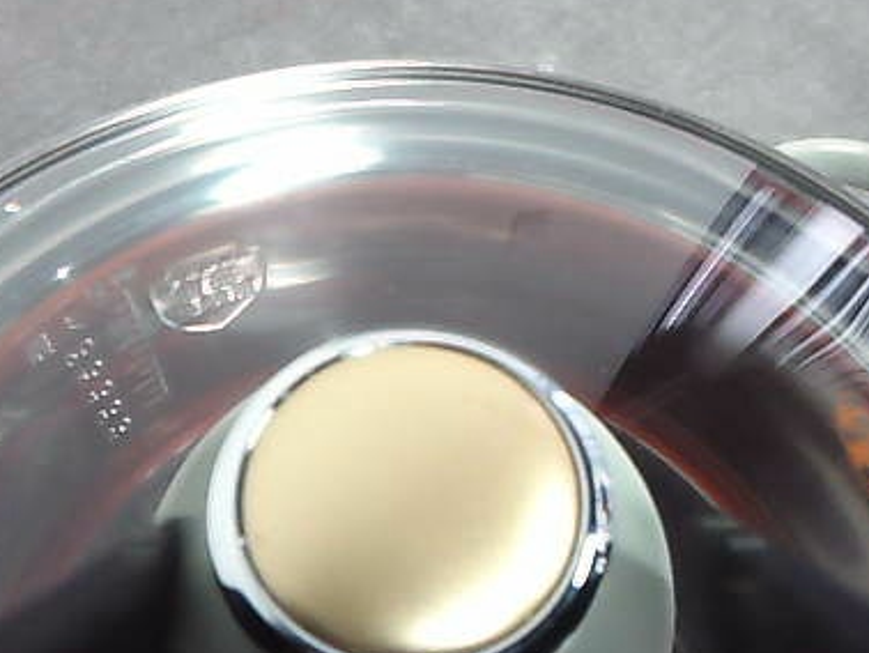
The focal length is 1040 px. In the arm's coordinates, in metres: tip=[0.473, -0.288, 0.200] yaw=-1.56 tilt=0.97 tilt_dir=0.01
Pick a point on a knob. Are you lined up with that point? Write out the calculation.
Knob: pixel (408, 504)
Going straight down, the gripper lands at: (441, 547)
Gap right in the picture ≈ -0.004 m
Gap up in the picture ≈ 0.001 m
Picture right, in the arm's axes = (cos(yaw), sin(yaw)) = (cos(-1.56), sin(-1.56)) = (0.011, -1.000)
Picture up, in the arm's axes = (-sin(yaw), cos(yaw)) = (1.000, 0.011)
Move = gap right * picture right + gap up * picture up = -0.004 * (0.011, -1.000) + 0.001 * (1.000, 0.011) = (0.001, 0.004) m
Target = tip + move = (0.473, -0.288) + (0.001, 0.004) = (0.474, -0.284) m
Distance to move = sqrt(0.001^2 + 0.004^2) = 0.004 m
Lined up (within 0.02 m)? 0.004 < 0.02, so yes
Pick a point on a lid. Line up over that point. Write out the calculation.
Lid: pixel (382, 224)
Going straight down, the gripper lands at: (441, 547)
Gap right in the picture ≈ -0.012 m
Gap up in the picture ≈ 0.095 m
Picture right, in the arm's axes = (cos(yaw), sin(yaw)) = (cos(-1.56), sin(-1.56)) = (0.011, -1.000)
Picture up, in the arm's axes = (-sin(yaw), cos(yaw)) = (1.000, 0.011)
Move = gap right * picture right + gap up * picture up = -0.012 * (0.011, -1.000) + 0.095 * (1.000, 0.011) = (0.095, 0.013) m
Target = tip + move = (0.473, -0.288) + (0.095, 0.013) = (0.568, -0.275) m
Distance to move = sqrt(0.095^2 + 0.013^2) = 0.096 m
Lined up already (within 0.02 m)? 0.096 >= 0.02, so no
